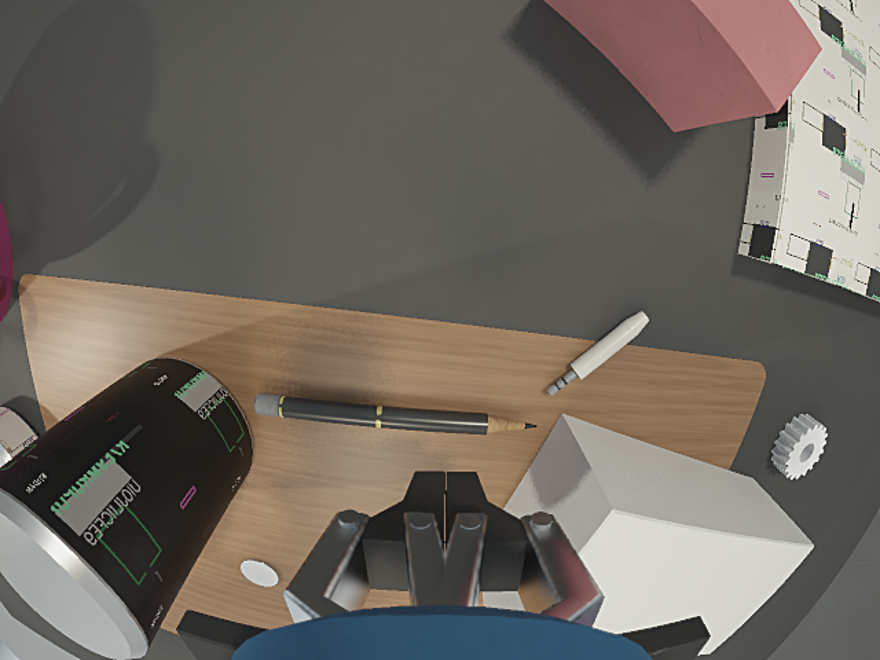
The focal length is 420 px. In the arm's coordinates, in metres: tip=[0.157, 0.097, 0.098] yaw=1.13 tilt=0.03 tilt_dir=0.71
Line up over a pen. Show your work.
Pen: at (384, 415)
Going straight down, the gripper lands at: (442, 391)
Gap right in the picture ~ -0.023 m
Gap up in the picture ~ -0.008 m
Picture right, in the arm's axes = (cos(yaw), sin(yaw)) = (cos(1.13), sin(1.13)) = (0.427, 0.904)
Picture up, in the arm's axes = (-sin(yaw), cos(yaw)) = (-0.904, 0.427)
Move = gap right * picture right + gap up * picture up = -0.023 * (0.427, 0.904) + (-0.008) * (-0.904, 0.427) = (-0.003, -0.024) m
New position = tip + move = (0.157, 0.097) + (-0.003, -0.024) = (0.154, 0.073) m
Distance to move = sqrt((-0.003)**2 + (-0.024)**2) = 0.024 m
Lined up to begin with (within 0.02 m)? 0.024 >= 0.02, so no
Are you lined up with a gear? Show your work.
Gear: at (795, 443)
Going straight down, the gripper lands at: (442, 391)
Gap right in the picture ~ 0.192 m
Gap up in the picture ~ -0.033 m
Picture right, in the arm's axes = (cos(yaw), sin(yaw)) = (cos(1.13), sin(1.13)) = (0.427, 0.904)
Picture up, in the arm's axes = (-sin(yaw), cos(yaw)) = (-0.904, 0.427)
Move = gap right * picture right + gap up * picture up = 0.192 * (0.427, 0.904) + (-0.033) * (-0.904, 0.427) = (0.112, 0.159) m
New position = tip + move = (0.157, 0.097) + (0.112, 0.159) = (0.269, 0.256) m
Distance to move = sqrt(0.112**2 + 0.159**2) = 0.194 m
Lined up (within 0.02 m)? 0.194 >= 0.02, so no
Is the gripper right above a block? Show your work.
Block: at (700, 52)
Going straight down, the gripper lands at: (442, 391)
Gap right in the picture ~ 0.072 m
Gap up in the picture ~ 0.124 m
Picture right, in the arm's axes = (cos(yaw), sin(yaw)) = (cos(1.13), sin(1.13)) = (0.427, 0.904)
Picture up, in the arm's axes = (-sin(yaw), cos(yaw)) = (-0.904, 0.427)
Move = gap right * picture right + gap up * picture up = 0.072 * (0.427, 0.904) + 0.124 * (-0.904, 0.427) = (-0.081, 0.118) m
New position = tip + move = (0.157, 0.097) + (-0.081, 0.118) = (0.076, 0.215) m
Distance to move = sqrt((-0.081)**2 + 0.118**2) = 0.143 m
Lined up (within 0.02 m)? 0.143 >= 0.02, so no
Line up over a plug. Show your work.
Plug: at (602, 351)
Going straight down, the gripper lands at: (442, 391)
Gap right in the picture ~ 0.062 m
Gap up in the picture ~ 0.019 m
Picture right, in the arm's axes = (cos(yaw), sin(yaw)) = (cos(1.13), sin(1.13)) = (0.427, 0.904)
Picture up, in the arm's axes = (-sin(yaw), cos(yaw)) = (-0.904, 0.427)
Move = gap right * picture right + gap up * picture up = 0.062 * (0.427, 0.904) + 0.019 * (-0.904, 0.427) = (0.009, 0.064) m
New position = tip + move = (0.157, 0.097) + (0.009, 0.064) = (0.166, 0.161) m
Distance to move = sqrt(0.009**2 + 0.064**2) = 0.065 m
Lined up to begin with (within 0.02 m)? 0.065 >= 0.02, so no
